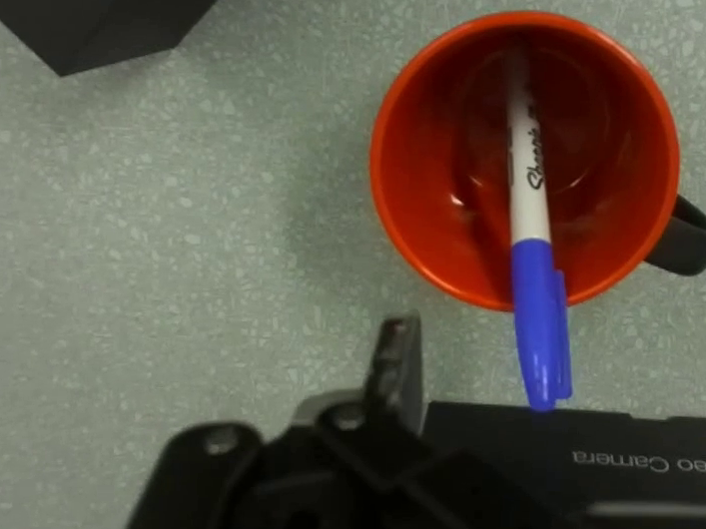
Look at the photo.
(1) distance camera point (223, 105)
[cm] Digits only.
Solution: 31.2
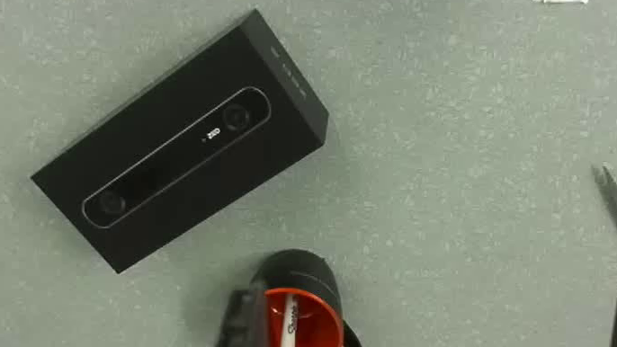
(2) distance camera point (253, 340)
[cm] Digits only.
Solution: 13.0
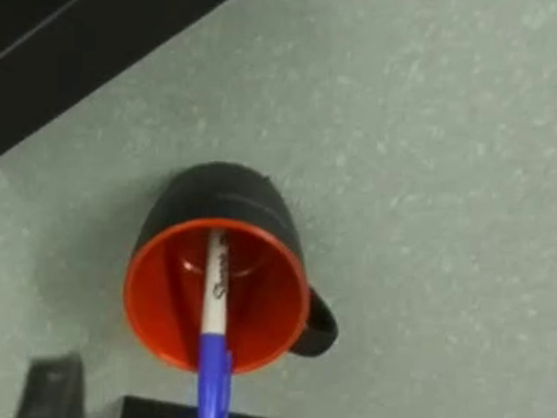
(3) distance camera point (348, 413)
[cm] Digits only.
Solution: 63.0
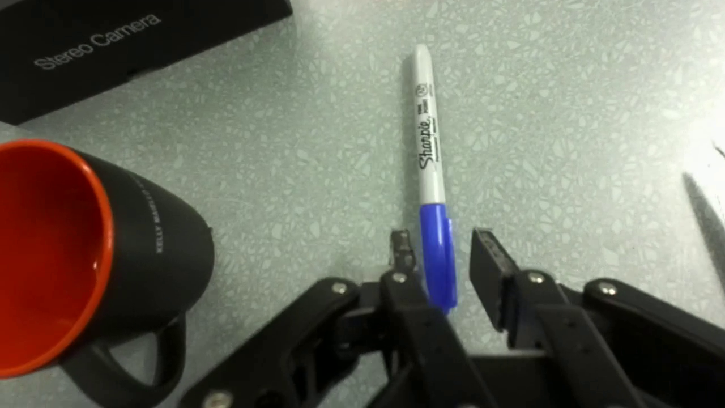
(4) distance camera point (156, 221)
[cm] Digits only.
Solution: 17.8
